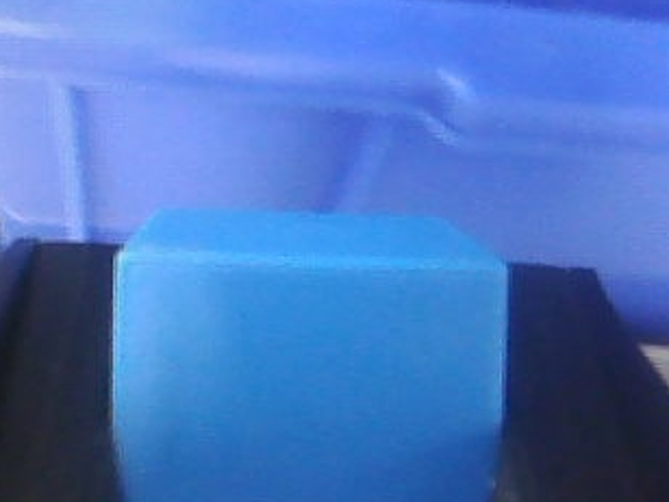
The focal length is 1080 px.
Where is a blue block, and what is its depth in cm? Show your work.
Pixel: (309, 359)
Edges: (114, 429), (496, 437)
Span in pixels = sqrt((496 - 114)**2 + (437 - 429)**2) = 382 px
True span ~ 3.4 cm
Depth = focal length * true span / span in pixels = 1080 * 3.4 / 382 = 9.6 cm
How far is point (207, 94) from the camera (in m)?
0.210
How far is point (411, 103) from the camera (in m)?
0.212
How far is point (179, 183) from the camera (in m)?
0.264
